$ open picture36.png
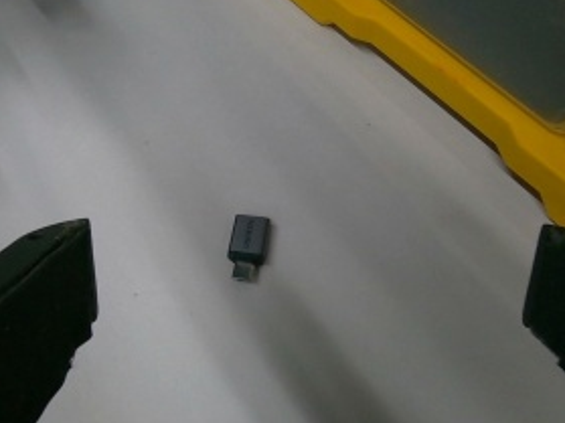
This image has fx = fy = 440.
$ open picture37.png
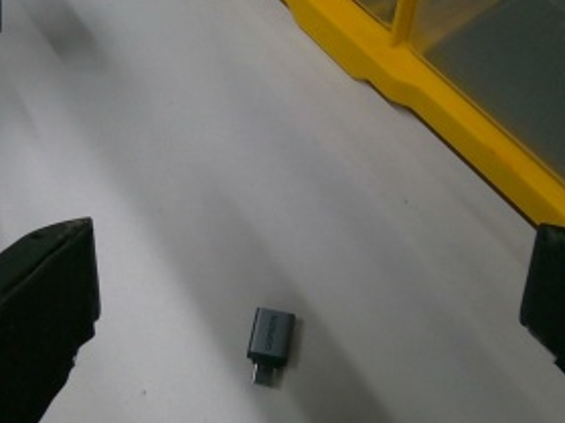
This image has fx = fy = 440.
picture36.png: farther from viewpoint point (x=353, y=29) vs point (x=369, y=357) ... point (x=353, y=29)
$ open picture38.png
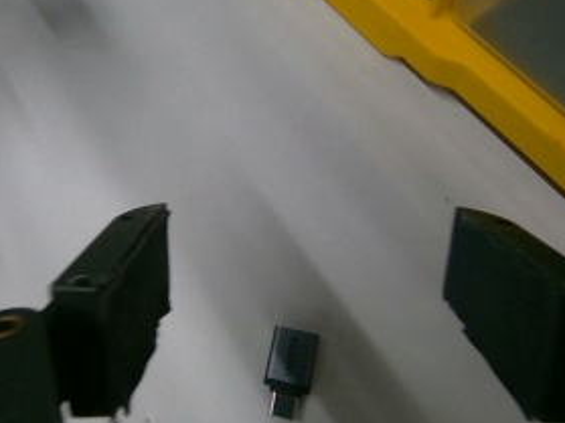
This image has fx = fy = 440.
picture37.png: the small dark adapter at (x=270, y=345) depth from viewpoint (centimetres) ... 15.8
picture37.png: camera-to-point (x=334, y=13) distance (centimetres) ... 20.3
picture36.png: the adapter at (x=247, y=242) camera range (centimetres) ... 17.5
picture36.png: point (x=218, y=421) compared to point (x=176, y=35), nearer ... point (x=218, y=421)
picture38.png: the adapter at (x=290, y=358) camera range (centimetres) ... 13.8
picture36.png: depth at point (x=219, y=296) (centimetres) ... 17.5
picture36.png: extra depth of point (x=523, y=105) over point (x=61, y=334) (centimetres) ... 10.1
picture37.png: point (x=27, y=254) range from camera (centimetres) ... 7.1
